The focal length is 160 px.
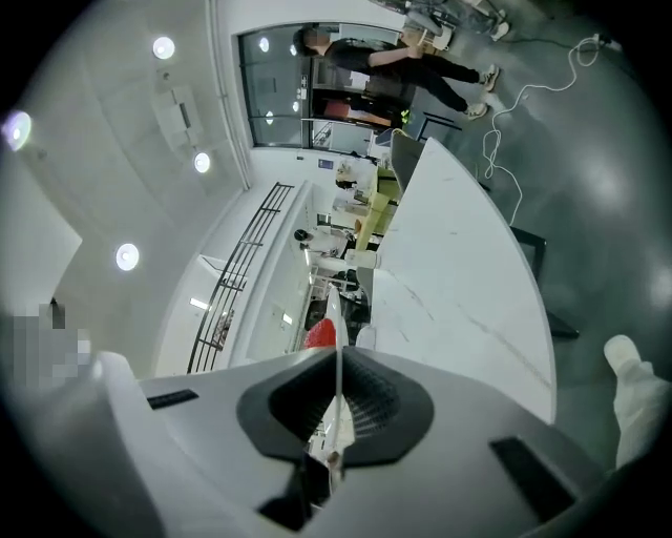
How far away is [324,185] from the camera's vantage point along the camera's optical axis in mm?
5136

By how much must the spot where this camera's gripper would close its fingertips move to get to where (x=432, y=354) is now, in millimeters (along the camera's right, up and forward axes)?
(187, -112, 155)

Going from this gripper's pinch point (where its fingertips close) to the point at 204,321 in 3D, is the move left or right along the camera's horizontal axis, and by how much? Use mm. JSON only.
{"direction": "left", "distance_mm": 3091}

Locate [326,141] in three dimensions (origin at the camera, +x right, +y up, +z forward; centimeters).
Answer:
(-41.4, 394.2, 405.6)

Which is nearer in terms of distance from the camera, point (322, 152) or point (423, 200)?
point (423, 200)

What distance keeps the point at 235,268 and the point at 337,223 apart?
12.713 ft

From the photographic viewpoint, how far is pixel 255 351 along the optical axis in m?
3.180

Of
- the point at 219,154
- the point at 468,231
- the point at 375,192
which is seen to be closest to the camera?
the point at 468,231

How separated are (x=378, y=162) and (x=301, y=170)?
253.1cm

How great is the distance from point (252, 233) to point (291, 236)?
1.128 metres

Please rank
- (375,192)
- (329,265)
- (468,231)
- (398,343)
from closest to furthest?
1. (468,231)
2. (398,343)
3. (375,192)
4. (329,265)

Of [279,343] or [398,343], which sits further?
[279,343]

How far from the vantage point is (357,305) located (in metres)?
1.568

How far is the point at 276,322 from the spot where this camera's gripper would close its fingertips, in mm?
5063

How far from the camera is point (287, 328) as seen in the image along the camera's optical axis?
209.06 inches

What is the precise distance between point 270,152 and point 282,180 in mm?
1069

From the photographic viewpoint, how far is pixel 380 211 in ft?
5.393

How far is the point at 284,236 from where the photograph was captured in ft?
13.184

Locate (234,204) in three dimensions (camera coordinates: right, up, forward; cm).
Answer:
(-371.5, 233.1, 478.1)

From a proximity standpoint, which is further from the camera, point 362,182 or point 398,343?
point 362,182

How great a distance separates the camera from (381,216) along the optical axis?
1733 mm

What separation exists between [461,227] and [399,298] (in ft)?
1.017

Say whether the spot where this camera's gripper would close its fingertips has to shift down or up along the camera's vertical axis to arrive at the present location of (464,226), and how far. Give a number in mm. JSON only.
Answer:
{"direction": "up", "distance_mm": 133}

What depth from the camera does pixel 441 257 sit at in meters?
0.305

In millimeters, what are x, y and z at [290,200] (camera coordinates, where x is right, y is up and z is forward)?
(-1535, 2183, 4587)

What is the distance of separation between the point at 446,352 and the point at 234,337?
3.507m

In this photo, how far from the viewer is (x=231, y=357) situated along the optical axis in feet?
8.249
